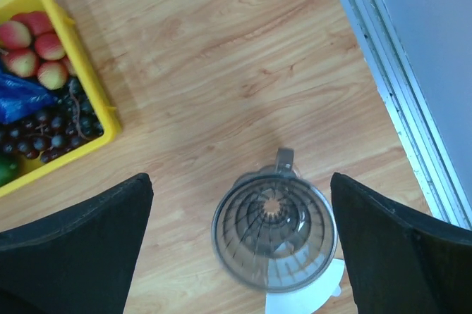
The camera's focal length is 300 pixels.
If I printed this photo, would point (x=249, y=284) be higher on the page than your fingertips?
No.
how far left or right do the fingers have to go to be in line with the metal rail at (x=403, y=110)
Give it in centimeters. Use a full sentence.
The arm's lateral step to align the jaws with the metal rail at (x=403, y=110) is 25.0cm right.
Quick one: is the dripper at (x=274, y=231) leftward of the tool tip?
No
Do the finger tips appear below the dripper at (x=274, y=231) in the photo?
No.
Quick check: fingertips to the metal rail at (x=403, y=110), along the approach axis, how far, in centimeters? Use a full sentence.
Ignoring sideways offset, the metal rail at (x=403, y=110) is ahead of the fingertips along the tool axis by 24.8cm.
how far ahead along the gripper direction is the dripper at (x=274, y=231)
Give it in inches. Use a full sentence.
Only counting the approach direction, the dripper at (x=274, y=231) is forward of the fingertip plane by 1.7in.
